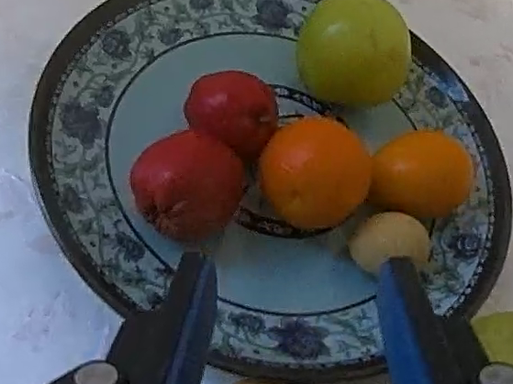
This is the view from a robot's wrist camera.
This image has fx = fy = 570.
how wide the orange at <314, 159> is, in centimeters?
3 centimeters
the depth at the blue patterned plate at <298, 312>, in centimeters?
17 centimeters
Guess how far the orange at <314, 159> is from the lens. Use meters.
0.17 meters
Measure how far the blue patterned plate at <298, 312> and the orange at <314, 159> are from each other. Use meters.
0.05 meters
